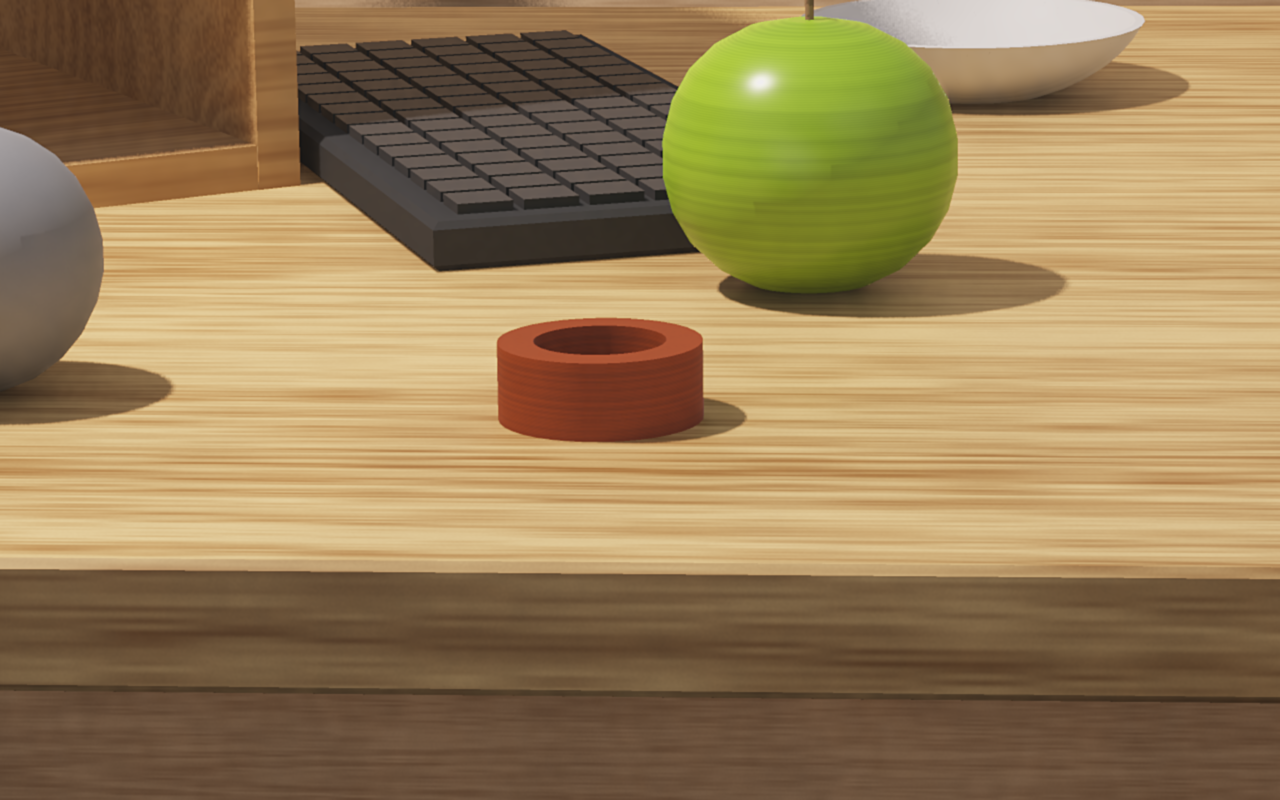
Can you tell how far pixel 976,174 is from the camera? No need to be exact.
1.4 m.
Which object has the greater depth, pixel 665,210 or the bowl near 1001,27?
The bowl near 1001,27.
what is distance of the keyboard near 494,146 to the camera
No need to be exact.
1.4 m.
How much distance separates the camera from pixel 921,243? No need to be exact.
1.3 m.
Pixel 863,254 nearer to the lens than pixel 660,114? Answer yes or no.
Yes.
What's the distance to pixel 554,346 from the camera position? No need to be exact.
1.1 m.
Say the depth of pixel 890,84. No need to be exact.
1.2 m.
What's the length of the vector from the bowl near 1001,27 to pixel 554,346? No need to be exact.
0.5 m.
